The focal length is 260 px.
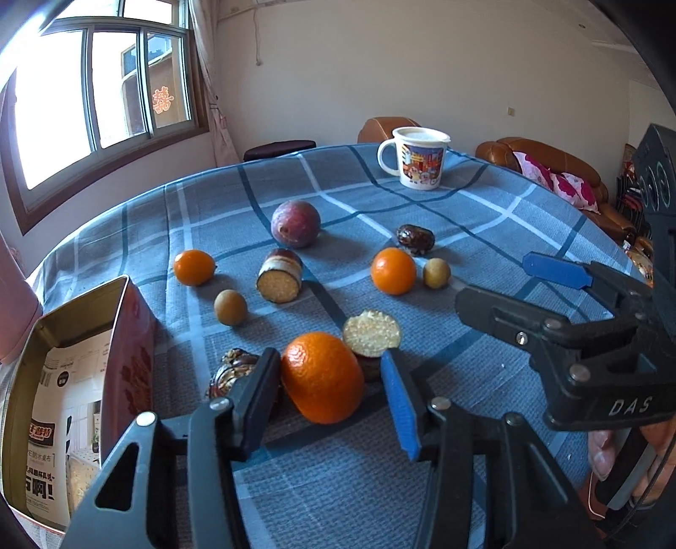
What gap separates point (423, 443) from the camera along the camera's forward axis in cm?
6.2

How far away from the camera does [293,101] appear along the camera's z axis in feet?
6.315

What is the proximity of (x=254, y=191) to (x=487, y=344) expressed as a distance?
36.6 centimetres

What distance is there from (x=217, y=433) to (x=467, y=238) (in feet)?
1.009

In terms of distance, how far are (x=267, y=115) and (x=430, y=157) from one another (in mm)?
2315

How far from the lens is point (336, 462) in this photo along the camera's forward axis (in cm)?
11.0

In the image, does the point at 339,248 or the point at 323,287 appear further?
the point at 339,248

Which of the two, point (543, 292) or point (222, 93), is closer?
point (543, 292)

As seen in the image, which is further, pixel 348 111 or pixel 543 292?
pixel 348 111

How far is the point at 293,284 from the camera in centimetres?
19.5

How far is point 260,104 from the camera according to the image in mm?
1932

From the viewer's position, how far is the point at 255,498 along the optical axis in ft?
0.306

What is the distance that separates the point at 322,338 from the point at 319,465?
0.067m

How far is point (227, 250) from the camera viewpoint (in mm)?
274

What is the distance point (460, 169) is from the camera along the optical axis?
407 millimetres

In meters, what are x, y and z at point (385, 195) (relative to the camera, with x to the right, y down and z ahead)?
(0.086, -0.147, 0.381)

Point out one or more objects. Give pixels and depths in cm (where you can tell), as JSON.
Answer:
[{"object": "cut brown fruit", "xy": [372, 333], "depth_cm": 14.1}, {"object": "purple passion fruit", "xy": [296, 223], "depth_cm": 24.3}, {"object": "open pink tin box", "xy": [64, 380]}, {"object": "blue checked tablecloth", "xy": [486, 236], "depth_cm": 27.9}, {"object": "dark wrinkled fruit", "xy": [230, 371], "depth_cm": 12.8}]

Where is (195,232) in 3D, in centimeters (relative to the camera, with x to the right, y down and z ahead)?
(-18.1, -7.6, 30.8)
